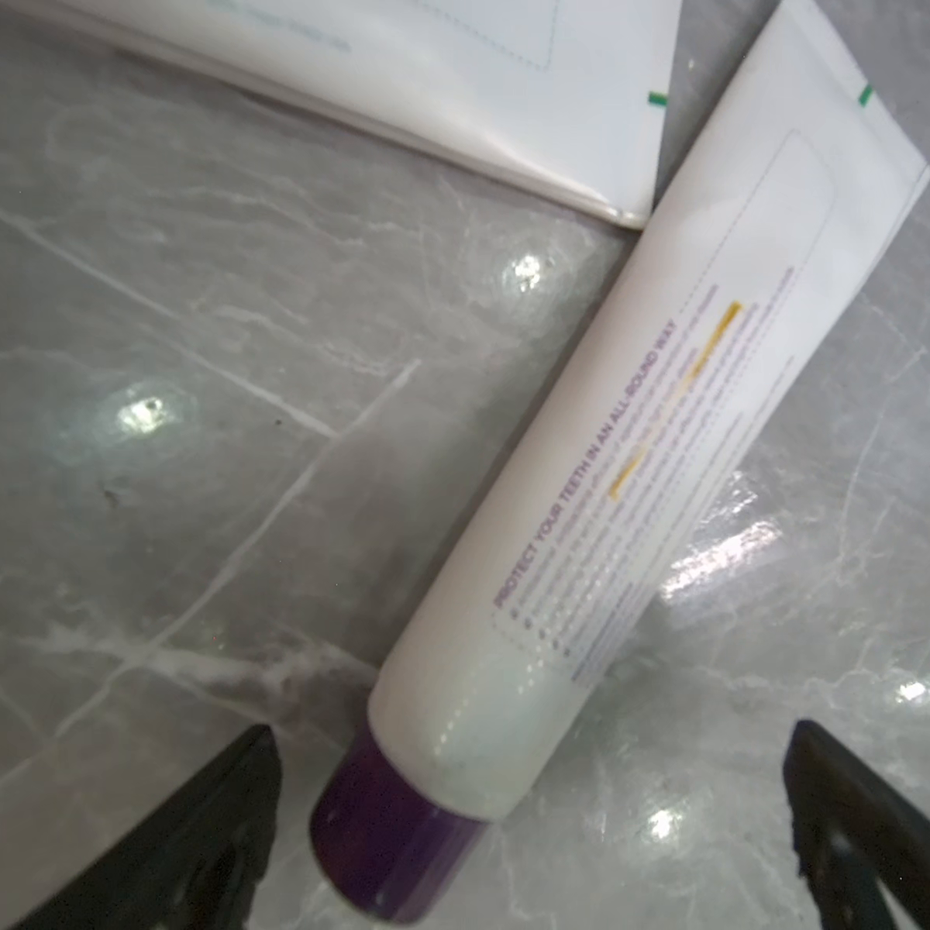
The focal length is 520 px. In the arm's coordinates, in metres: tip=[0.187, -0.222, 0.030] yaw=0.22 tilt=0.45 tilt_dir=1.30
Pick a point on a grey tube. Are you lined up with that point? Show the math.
Grey tube: at (452, 74)
Going straight down, the gripper lands at: (538, 751)
Offset right in the picture ≈ -0.014 m
Offset up in the picture ≈ 0.108 m
Picture right, in the arm's axes = (cos(yaw), sin(yaw)) = (cos(0.22), sin(0.22)) = (0.976, 0.218)
Picture up, in the arm's axes = (-sin(yaw), cos(yaw)) = (-0.218, 0.976)
Move = offset right * picture right + offset up * picture up = -0.014 * (0.976, 0.218) + 0.108 * (-0.218, 0.976) = (-0.037, 0.102) m
Target = tip + move = (0.187, -0.222) + (-0.037, 0.102) = (0.150, -0.120) m
Distance to move = sqrt((-0.037)^2 + 0.102^2) = 0.109 m
Lined up (within 0.02 m)? 0.109 >= 0.02, so no
